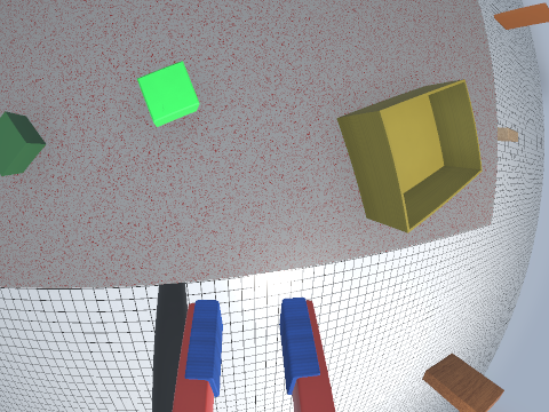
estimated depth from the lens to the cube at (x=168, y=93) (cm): 20.0
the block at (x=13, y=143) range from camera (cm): 15.4
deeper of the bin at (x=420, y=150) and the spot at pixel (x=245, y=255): bin at (x=420, y=150)
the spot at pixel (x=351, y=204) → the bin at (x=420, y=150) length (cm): 14.8
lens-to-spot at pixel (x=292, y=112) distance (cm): 28.5
